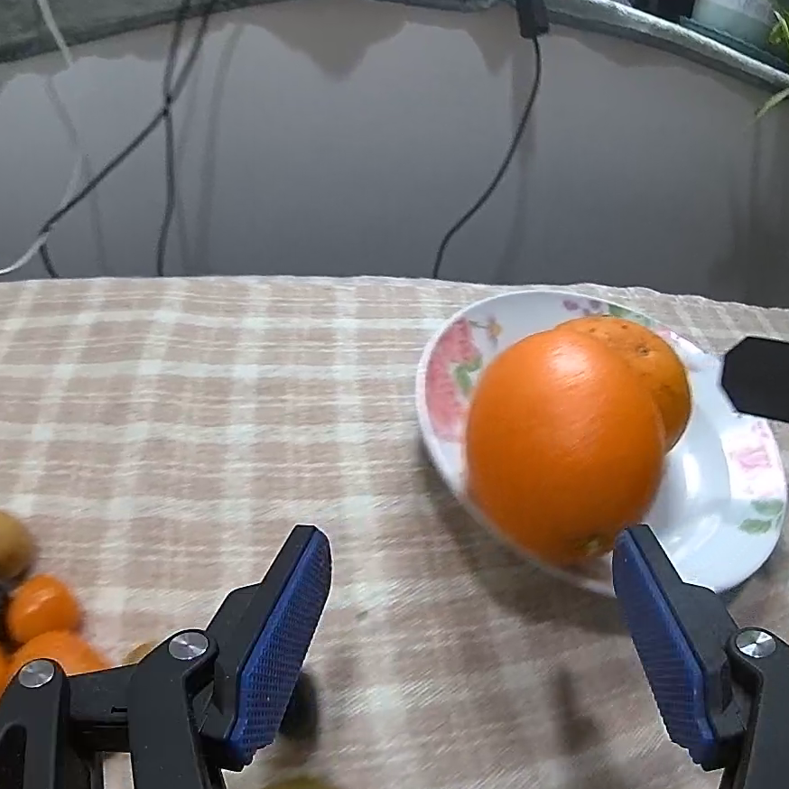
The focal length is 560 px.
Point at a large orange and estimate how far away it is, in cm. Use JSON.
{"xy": [565, 432], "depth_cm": 15.0}
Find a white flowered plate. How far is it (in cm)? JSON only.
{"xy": [716, 515], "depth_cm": 23.0}
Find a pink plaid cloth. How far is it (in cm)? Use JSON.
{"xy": [159, 424], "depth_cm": 21.3}
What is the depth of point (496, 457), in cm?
16.1
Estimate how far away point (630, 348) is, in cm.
22.1
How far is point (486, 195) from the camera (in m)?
0.471
